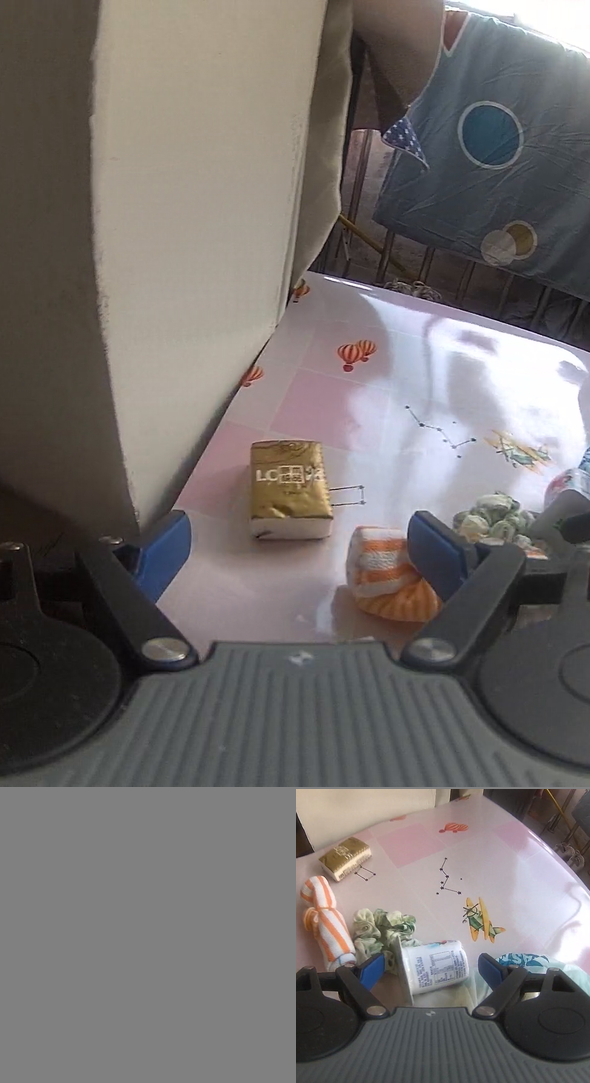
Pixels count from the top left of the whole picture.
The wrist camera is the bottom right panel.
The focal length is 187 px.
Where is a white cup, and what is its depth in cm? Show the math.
Location: (435, 966)
Edges: (432, 943), (438, 988)
Size in pixels = sqrt((438 - 432)^2 + (988 - 943)^2) = 45 px
Physical size: about 4.2 cm
Depth = focal length * physical size / size in pixels = 187 * 4.2 / 45 = 17.5 cm
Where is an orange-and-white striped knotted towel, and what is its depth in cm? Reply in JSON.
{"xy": [325, 920], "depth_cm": 17.6}
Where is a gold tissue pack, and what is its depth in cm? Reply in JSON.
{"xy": [346, 858], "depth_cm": 25.8}
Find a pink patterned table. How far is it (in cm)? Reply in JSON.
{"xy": [503, 860], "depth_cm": 30.1}
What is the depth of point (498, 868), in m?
0.292
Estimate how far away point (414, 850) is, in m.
0.308
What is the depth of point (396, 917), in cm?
20.6
